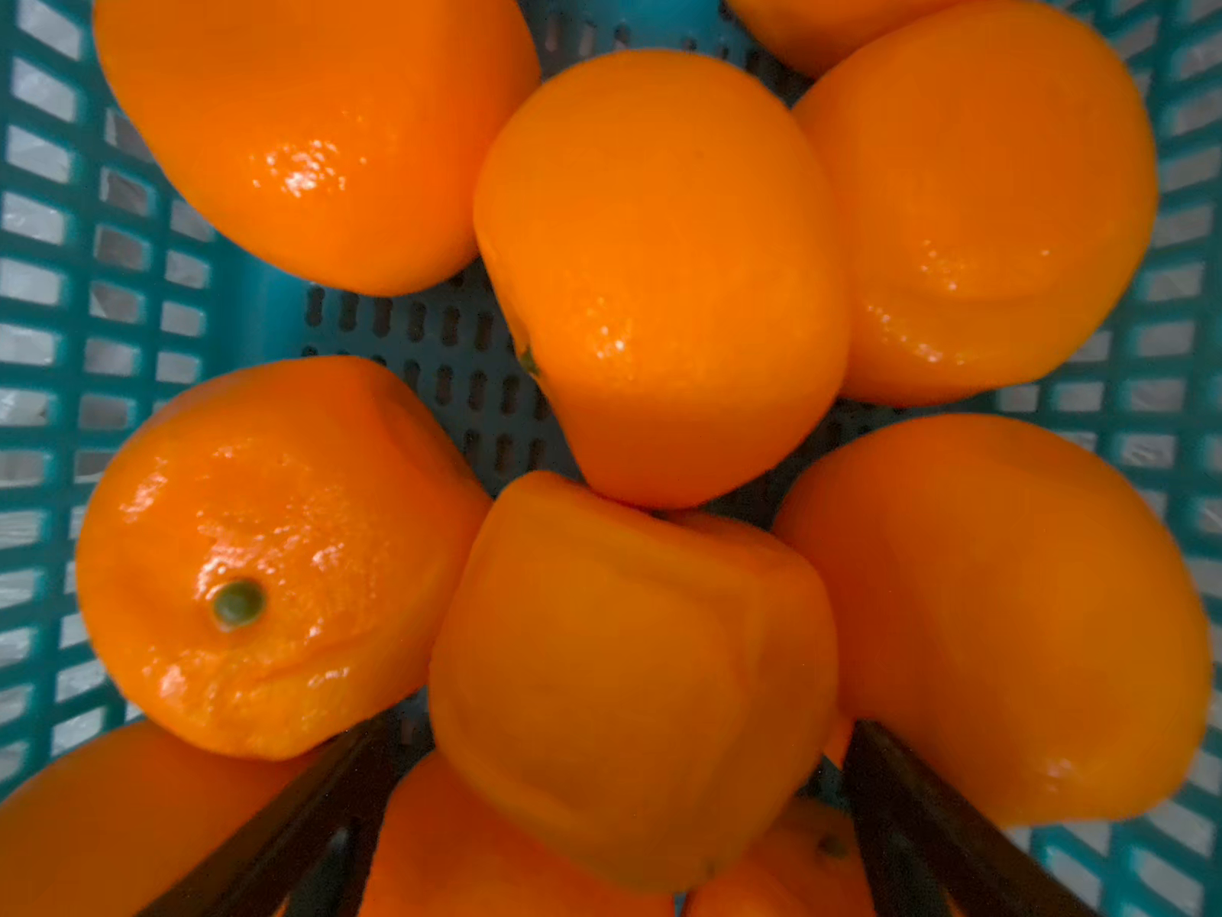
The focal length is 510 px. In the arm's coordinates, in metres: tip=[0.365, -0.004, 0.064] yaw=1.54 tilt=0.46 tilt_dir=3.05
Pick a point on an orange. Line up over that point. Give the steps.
Orange: pixel (656, 224)
Where the gripper would land: (618, 750)
Gap right in the image ≈ 0.003 m
Gap up in the image ≈ 0.082 m
Image right, in the arm's axes = (cos(yaw), sin(yaw)) = (cos(1.54), sin(1.54)) = (0.031, 1.000)
Image up, in the arm's axes = (-sin(yaw), cos(yaw)) = (-1.000, 0.031)
Move = gap right * image right + gap up * image up = 0.003 * (0.031, 1.000) + 0.082 * (-1.000, 0.031) = (-0.082, 0.006) m
Target = tip + move = (0.365, -0.004) + (-0.082, 0.006) = (0.283, 0.002) m
Distance to move = sqrt((-0.082)^2 + 0.006^2) = 0.082 m
Lined up before moving (within 0.02 m)? 0.082 >= 0.02, so no
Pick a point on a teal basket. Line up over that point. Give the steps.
Teal basket: pixel (71, 297)
Where the gripper would land: (618, 750)
Gap right in the image ≈ -0.114 m
Gap up in the image ≈ 0.080 m
Image right, in the arm's axes = (cos(yaw), sin(yaw)) = (cos(1.54), sin(1.54)) = (0.031, 1.000)
Image up, in the arm's axes = (-sin(yaw), cos(yaw)) = (-1.000, 0.031)
Move = gap right * image right + gap up * image up = -0.114 * (0.031, 1.000) + 0.080 * (-1.000, 0.031) = (-0.084, -0.112) m
Target = tip + move = (0.365, -0.004) + (-0.084, -0.112) = (0.281, -0.116) m
Distance to move = sqrt((-0.084)^2 + (-0.112)^2) = 0.140 m
Lined up before moving (within 0.02 m)? 0.140 >= 0.02, so no
